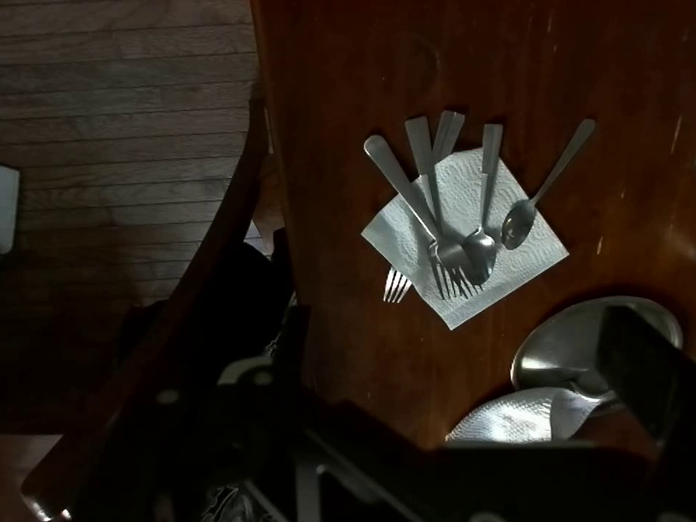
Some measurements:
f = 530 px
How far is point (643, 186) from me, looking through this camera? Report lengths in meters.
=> Approximately 0.49 meters
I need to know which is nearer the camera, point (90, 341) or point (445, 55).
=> Point (445, 55)
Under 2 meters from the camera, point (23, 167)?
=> Yes
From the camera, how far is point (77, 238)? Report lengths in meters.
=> Approximately 1.44 meters
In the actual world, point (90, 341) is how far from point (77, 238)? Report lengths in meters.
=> Approximately 0.38 meters
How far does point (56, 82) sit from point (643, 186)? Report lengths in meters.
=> Approximately 1.22 meters
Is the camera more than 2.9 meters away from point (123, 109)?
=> No
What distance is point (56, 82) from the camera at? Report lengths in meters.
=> Approximately 1.21 meters
